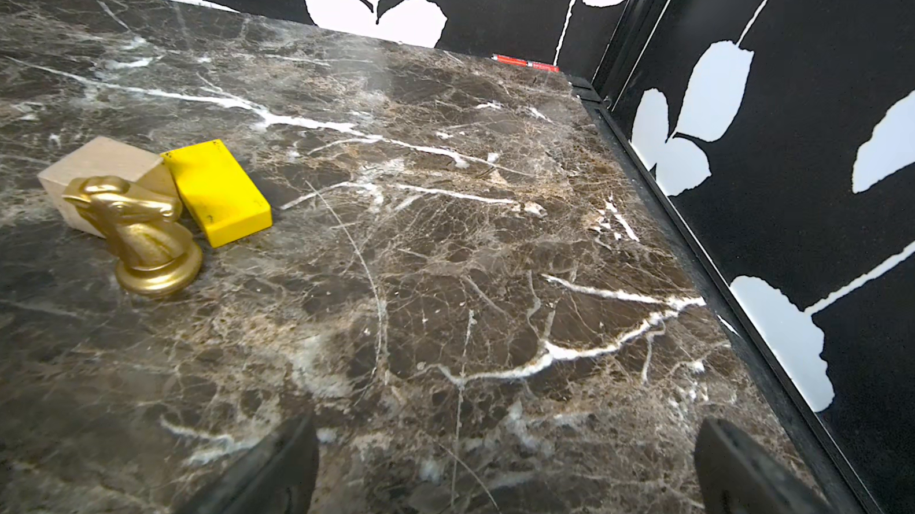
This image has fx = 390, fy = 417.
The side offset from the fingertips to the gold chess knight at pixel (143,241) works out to 5.7 in to the left.
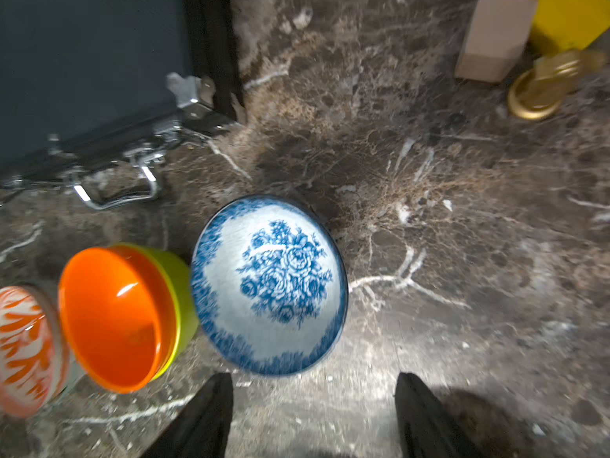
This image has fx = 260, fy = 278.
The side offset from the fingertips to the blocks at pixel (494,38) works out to 4.0 in to the right.
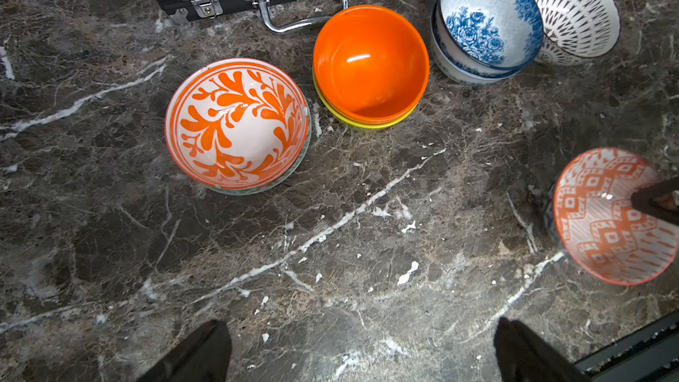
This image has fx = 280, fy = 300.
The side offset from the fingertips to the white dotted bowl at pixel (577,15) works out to 10.7 in to the right.
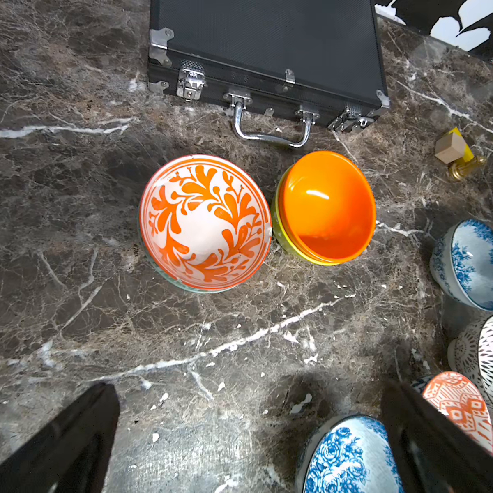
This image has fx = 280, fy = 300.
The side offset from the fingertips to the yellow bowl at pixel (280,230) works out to 1.3 in to the right.
